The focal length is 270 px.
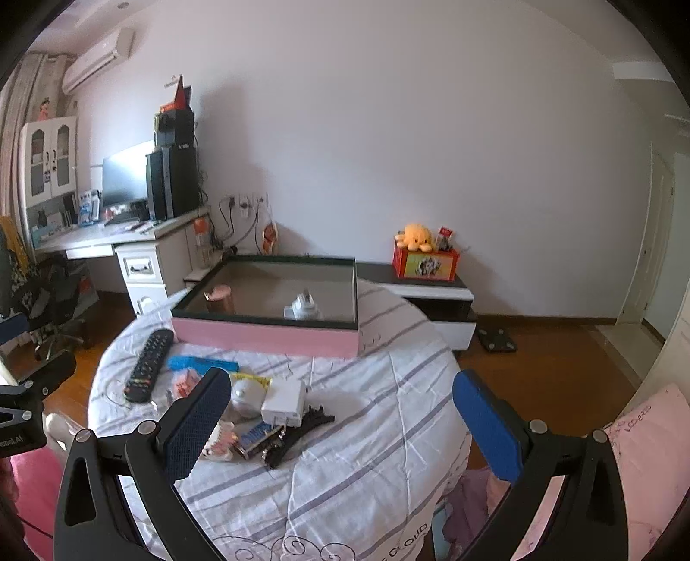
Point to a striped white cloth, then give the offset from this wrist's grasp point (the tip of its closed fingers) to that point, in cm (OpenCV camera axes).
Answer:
[345,466], offset (0.5, 12.2, 8.2)

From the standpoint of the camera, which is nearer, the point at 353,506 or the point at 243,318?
the point at 353,506

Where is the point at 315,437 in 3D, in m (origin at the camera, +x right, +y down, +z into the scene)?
(-0.024, 0.143, 0.241)

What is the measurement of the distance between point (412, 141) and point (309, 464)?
1.44 meters

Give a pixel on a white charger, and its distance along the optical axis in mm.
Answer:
(283,401), 247 mm

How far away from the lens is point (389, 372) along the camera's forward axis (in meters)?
0.33

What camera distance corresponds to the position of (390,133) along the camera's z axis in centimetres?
118.1

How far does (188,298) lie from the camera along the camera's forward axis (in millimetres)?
383

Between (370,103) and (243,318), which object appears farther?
(370,103)

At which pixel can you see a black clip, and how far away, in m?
[298, 432], 0.240 m

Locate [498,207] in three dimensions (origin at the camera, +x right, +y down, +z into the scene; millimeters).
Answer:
(955, -528, 1325)

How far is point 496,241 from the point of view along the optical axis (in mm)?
1420

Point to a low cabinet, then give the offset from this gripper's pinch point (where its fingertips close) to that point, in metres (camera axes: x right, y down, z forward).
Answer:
[431,297], offset (0.431, -0.027, 1.063)

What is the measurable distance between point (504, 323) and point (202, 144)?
90.55 inches

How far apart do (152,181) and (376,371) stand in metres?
1.32

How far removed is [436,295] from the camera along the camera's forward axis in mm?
1199

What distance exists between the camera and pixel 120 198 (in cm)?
115.9

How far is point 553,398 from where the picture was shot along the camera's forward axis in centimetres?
104.4

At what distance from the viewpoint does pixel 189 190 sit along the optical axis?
3.857 ft

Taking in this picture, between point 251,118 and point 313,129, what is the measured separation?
0.35 metres

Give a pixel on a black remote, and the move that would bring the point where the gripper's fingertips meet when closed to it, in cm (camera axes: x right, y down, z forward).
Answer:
(149, 365), offset (-26.3, 5.9, 16.0)

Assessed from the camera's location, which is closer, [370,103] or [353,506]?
[353,506]
